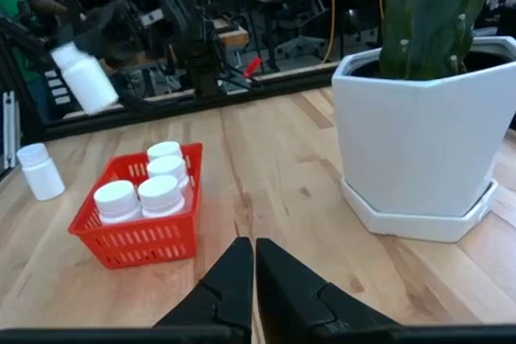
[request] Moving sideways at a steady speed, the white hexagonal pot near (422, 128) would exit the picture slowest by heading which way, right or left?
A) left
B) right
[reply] A
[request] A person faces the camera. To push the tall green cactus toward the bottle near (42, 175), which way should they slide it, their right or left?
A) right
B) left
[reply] A
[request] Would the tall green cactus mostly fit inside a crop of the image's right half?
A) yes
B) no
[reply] A
